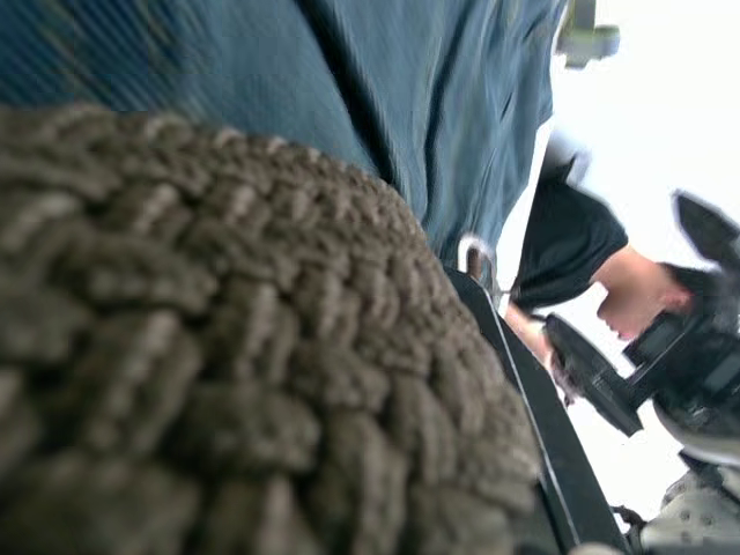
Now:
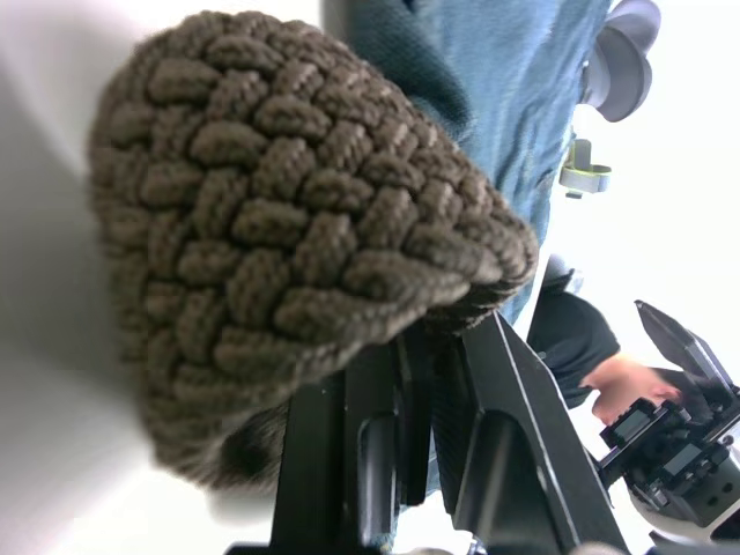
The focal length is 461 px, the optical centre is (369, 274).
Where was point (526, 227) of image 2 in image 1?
moved
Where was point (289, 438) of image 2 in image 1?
on the gripper
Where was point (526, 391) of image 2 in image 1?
on the gripper
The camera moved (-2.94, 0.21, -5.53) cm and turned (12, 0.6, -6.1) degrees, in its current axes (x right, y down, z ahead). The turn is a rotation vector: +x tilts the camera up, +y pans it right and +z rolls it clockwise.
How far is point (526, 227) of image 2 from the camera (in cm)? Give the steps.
Match in image 1: it moved, so can't triangulate
Estimated depth ≈ 6.5 cm
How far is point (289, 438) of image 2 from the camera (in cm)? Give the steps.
Match in image 1: it moves with the camera, so can't triangulate
Estimated depth ≈ 6.0 cm
